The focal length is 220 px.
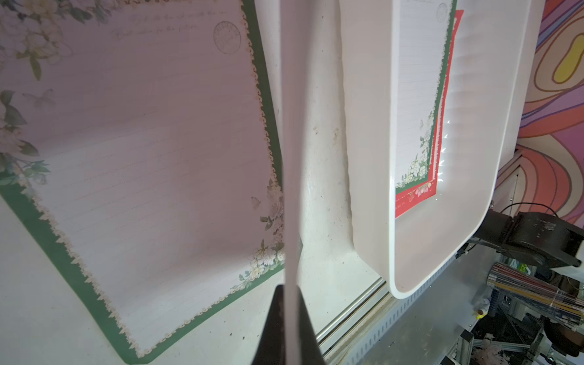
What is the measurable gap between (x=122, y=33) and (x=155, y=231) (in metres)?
0.124

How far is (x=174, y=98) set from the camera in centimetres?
14.9

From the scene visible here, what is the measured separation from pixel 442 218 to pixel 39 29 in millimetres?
464

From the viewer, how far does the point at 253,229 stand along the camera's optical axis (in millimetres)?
211

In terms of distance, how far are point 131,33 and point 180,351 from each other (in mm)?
240

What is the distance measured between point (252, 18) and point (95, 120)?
12.6 cm

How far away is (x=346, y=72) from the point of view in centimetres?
20.5

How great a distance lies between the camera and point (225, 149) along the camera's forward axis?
0.177m

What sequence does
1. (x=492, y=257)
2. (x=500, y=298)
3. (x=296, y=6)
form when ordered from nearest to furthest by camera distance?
(x=296, y=6) < (x=492, y=257) < (x=500, y=298)

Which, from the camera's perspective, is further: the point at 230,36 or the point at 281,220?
the point at 281,220

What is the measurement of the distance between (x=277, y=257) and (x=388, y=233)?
112 millimetres

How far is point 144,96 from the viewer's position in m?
0.140

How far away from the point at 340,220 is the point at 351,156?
0.264ft

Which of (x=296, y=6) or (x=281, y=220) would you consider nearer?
(x=296, y=6)

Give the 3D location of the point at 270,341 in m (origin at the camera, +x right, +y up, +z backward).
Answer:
(-0.007, -0.043, -0.066)

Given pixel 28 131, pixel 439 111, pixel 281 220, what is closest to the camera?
pixel 28 131

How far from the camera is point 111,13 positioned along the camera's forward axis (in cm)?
12.1

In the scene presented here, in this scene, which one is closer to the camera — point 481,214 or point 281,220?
point 281,220

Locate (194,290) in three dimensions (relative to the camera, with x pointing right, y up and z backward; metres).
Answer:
(-0.086, -0.088, -0.194)

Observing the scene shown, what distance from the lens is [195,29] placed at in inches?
5.72

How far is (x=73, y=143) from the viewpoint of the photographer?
12.7cm

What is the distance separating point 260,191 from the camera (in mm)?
205

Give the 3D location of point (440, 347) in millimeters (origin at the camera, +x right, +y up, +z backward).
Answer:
(412, -428, -643)
